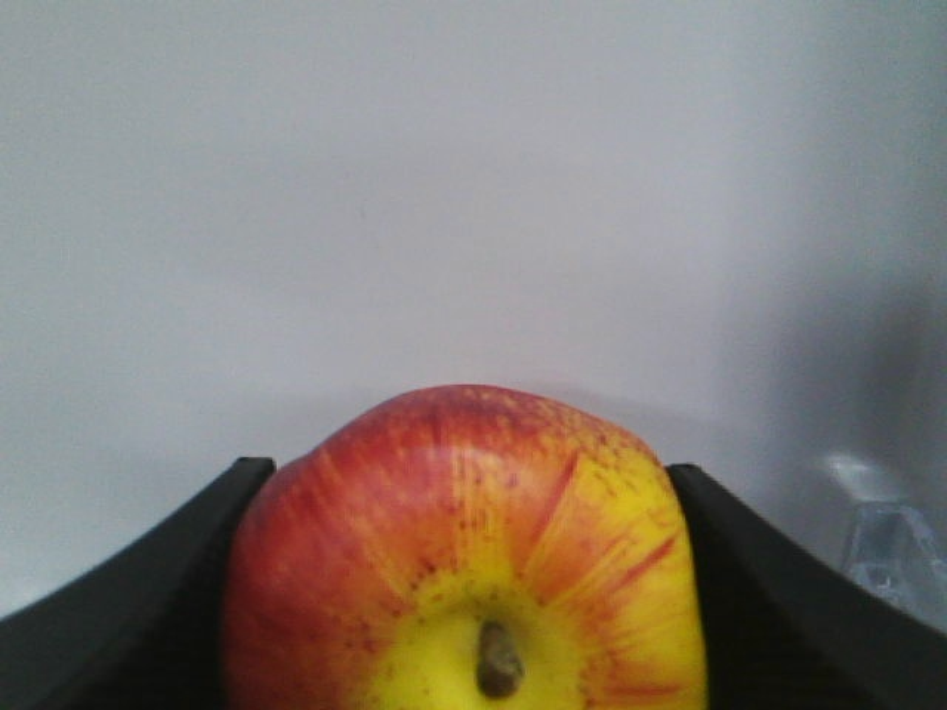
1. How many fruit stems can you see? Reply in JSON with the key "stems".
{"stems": 1}
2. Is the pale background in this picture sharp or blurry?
The pale background looks soft and blurry.
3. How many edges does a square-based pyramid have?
Eight edges
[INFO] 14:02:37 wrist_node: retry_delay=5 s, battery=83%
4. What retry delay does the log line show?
5 s
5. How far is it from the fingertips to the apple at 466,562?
It measures 1.2 inches.
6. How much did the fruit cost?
Can't tell from a photo.
